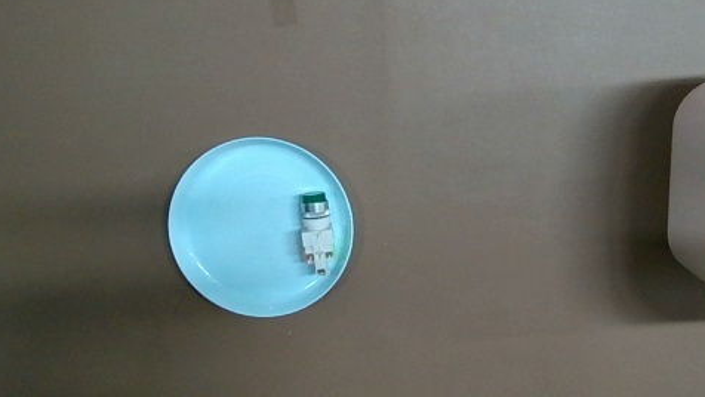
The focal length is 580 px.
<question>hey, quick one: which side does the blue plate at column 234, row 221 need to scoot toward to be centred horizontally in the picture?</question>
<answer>right</answer>
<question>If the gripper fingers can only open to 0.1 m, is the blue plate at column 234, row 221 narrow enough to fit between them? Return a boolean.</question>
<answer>False</answer>
